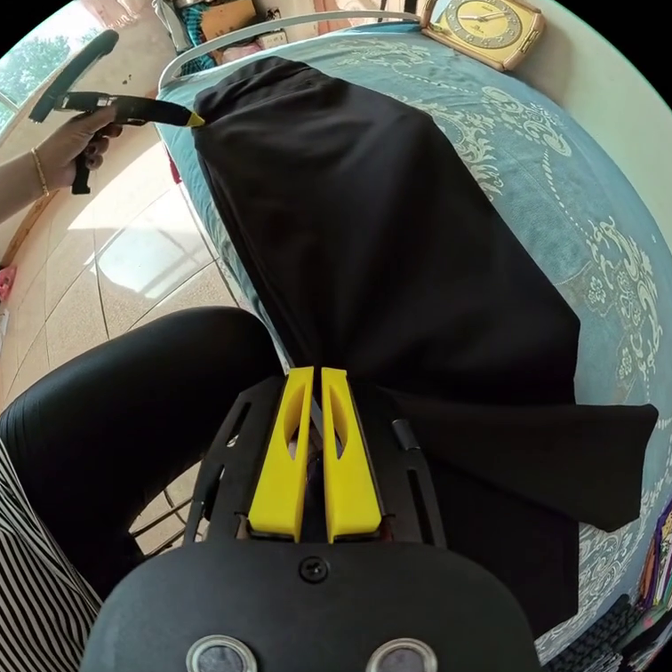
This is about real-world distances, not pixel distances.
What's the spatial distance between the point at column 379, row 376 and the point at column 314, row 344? As the crow flies, the point at column 379, row 376 to the point at column 314, row 344 is 7.3cm.
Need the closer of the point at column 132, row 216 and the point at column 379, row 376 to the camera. Of the point at column 132, row 216 and the point at column 379, row 376, the lower depth value goes to the point at column 379, row 376.
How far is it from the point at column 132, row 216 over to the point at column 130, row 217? The actual distance between the point at column 132, row 216 and the point at column 130, row 217 is close to 1.6cm.
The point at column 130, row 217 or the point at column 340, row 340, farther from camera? Out of the point at column 130, row 217 and the point at column 340, row 340, the one further from the camera is the point at column 130, row 217.
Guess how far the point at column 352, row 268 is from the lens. From the lens, the point at column 352, row 268 is about 26.8cm away.
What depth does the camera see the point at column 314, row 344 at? From where the picture was taken, the point at column 314, row 344 is about 25.3cm away.
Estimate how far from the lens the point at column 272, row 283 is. From where the picture was taken, the point at column 272, row 283 is about 26.7cm away.
